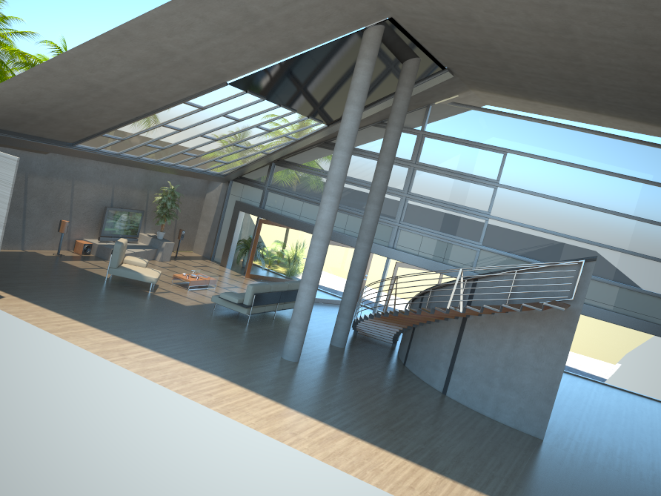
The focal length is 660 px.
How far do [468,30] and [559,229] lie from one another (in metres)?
7.33

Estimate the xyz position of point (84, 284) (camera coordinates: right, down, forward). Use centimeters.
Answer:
(-574, 84, 1531)

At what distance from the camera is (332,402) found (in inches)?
458

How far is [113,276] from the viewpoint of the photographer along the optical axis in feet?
55.3

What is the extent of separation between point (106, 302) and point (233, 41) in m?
6.23

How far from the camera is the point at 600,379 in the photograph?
1957cm

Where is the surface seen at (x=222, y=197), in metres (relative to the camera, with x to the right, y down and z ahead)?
(-3.76, -1.76, 22.88)

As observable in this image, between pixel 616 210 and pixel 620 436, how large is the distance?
594cm

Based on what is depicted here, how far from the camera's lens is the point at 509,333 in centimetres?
1297

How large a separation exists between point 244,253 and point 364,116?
24.2ft

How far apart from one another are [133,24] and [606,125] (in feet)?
43.6

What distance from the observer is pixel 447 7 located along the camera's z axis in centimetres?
1113

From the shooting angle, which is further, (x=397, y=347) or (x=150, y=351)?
(x=397, y=347)

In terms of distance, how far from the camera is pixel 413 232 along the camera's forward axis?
62.2 feet

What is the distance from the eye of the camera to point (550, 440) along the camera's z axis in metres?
12.7

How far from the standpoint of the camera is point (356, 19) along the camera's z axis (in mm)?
12412

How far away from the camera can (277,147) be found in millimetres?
19766

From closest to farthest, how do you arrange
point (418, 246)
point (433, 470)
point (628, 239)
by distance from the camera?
1. point (433, 470)
2. point (628, 239)
3. point (418, 246)

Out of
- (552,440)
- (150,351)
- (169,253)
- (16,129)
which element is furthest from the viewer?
(169,253)

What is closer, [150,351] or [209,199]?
[150,351]

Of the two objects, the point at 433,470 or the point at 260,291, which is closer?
the point at 433,470

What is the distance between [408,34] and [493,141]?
18.3ft

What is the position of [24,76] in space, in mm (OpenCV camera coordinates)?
(-5650, -3157, 12052)
